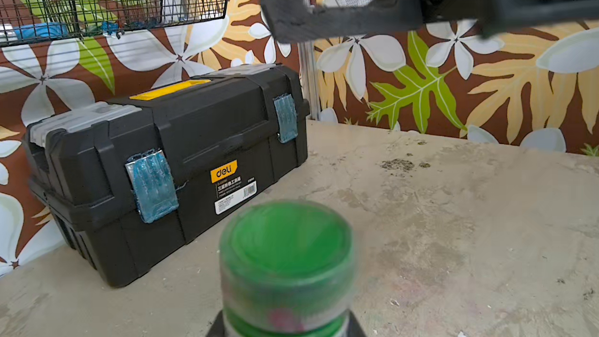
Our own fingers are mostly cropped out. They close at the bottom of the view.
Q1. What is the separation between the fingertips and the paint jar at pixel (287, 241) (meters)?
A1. About 0.037 m from the paint jar.

